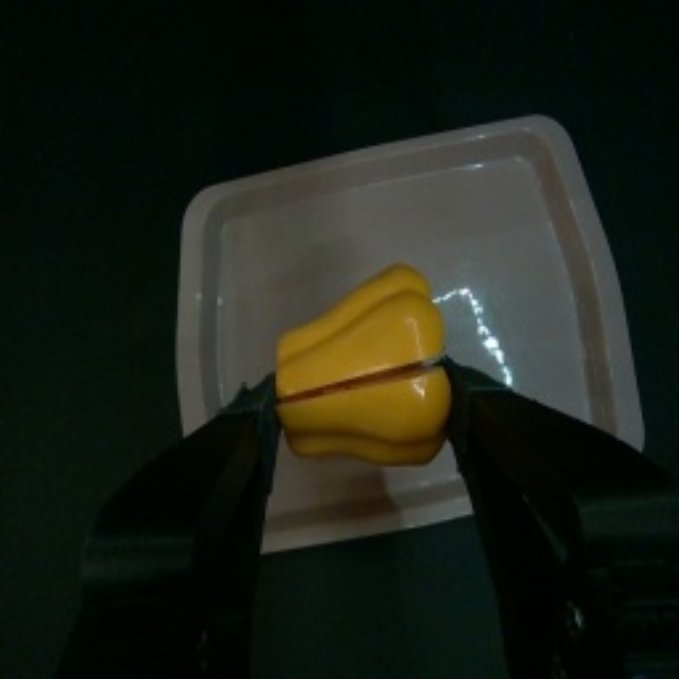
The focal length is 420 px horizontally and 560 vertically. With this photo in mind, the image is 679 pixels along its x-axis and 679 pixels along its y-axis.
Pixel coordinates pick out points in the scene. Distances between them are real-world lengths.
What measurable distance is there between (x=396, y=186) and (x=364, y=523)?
0.140 metres

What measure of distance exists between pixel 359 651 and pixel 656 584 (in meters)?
0.146

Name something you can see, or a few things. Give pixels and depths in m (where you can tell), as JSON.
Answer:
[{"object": "squash", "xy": [370, 372]}, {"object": "plate", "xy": [319, 226], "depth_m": 0.237}]

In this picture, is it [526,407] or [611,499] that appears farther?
[526,407]

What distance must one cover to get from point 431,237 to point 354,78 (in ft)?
0.312

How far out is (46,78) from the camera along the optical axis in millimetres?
271

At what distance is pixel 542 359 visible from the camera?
0.214m

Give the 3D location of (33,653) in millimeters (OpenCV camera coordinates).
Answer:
(-142, 109, 190)

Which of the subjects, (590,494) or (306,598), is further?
(306,598)

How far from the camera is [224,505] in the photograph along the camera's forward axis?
3.38 inches

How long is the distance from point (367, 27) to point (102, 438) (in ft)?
0.801

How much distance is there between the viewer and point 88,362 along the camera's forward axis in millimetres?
223

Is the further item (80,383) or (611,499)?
(80,383)

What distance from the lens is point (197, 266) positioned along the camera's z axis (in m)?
0.223

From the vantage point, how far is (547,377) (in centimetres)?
21.2

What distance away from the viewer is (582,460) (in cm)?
8.2

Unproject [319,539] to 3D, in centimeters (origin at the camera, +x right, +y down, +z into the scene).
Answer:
(-1.0, 7.1, 19.3)

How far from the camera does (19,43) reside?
278 millimetres
